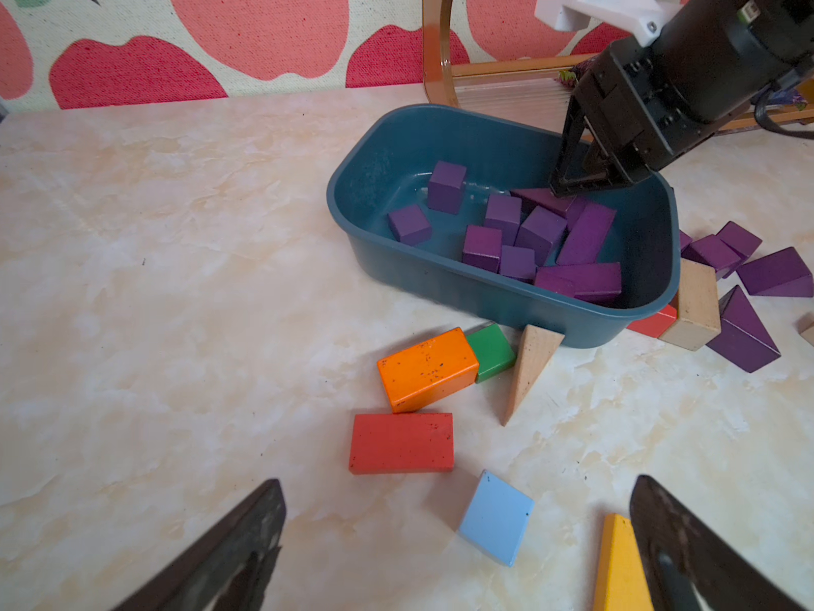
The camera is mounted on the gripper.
- What's the distance between the yellow block @ (618, 566) and the storage bin @ (473, 299)? Roughly is fine.
- 6 inches.
- To grasp the flat light-blue block @ (497, 518), what opening width is needed? Roughly is fine.
- 1 inch.
- Find the depth of the flat light-blue block @ (497, 518). Roughly is fine.
- 7 inches.
- Tell me the distance between the bare wooden wedge @ (529, 365) and the pale marbled table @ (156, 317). Roughly is fine.
- 11 inches.
